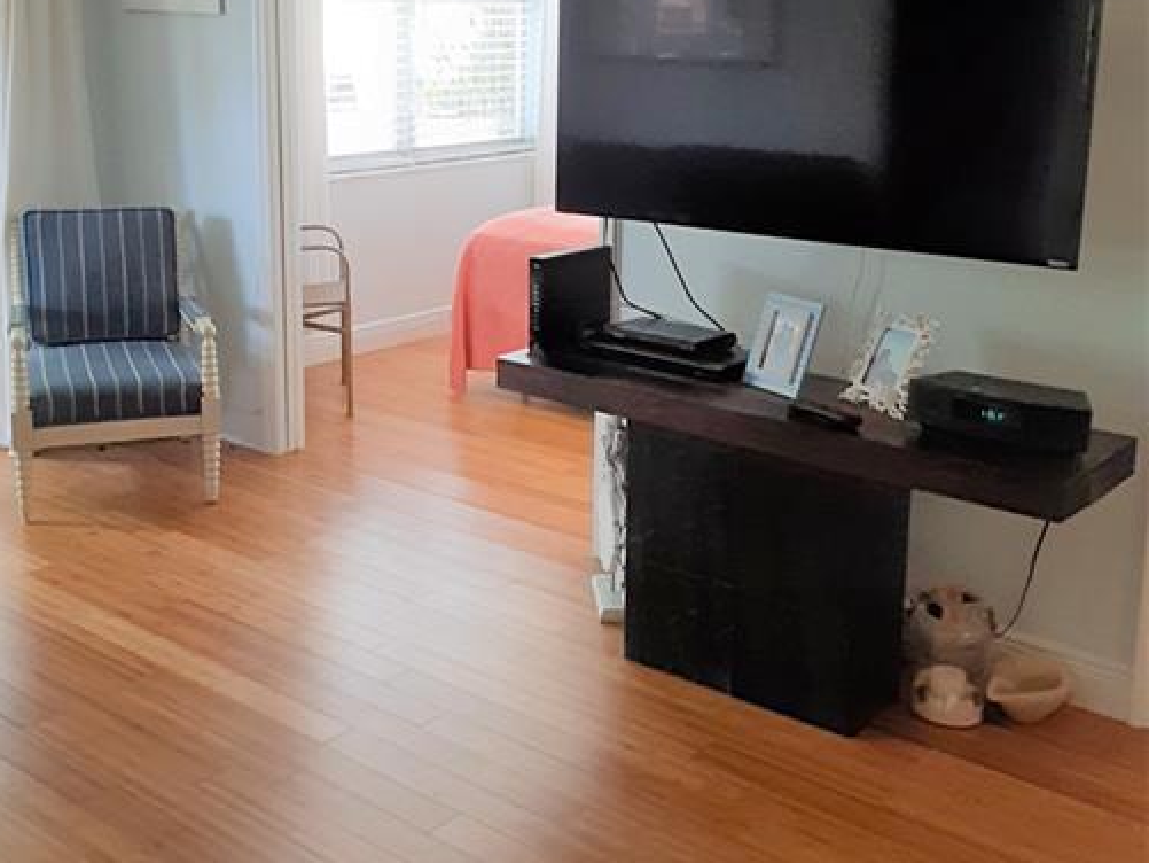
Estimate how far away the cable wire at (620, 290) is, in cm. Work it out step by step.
Edge pixels: (605, 249), (658, 320)
Real size ≈ 23.9 cm
Apparent size = sqrt((658 - 605)^2 + (320 - 249)^2) = 89 px
Focal length ≈ 1370 px
Distance = focal length * real size / apparent size = 1370 * 23.9 / 89 = 367.9 cm
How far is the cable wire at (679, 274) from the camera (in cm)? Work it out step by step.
Edge pixels: (653, 223), (724, 332)
Real size ≈ 34.2 cm
Apparent size = sqrt((724 - 653)^2 + (332 - 223)^2) = 130 px
Distance = focal length * real size / apparent size = 1370 * 34.2 / 130 = 360.4 cm
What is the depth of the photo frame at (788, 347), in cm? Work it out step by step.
Edge pixels: (797, 297), (769, 395)
Real size ≈ 24.4 cm
Apparent size = sqrt((797 - 769)^2 + (395 - 297)^2) = 102 px
Distance = focal length * real size / apparent size = 1370 * 24.4 / 102 = 327.7 cm
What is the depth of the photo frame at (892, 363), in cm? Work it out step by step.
Edge pixels: (909, 317), (871, 411)
Real size ≈ 23.2 cm
Apparent size = sqrt((909 - 871)^2 + (411 - 317)^2) = 101 px
Distance = focal length * real size / apparent size = 1370 * 23.2 / 101 = 314.7 cm
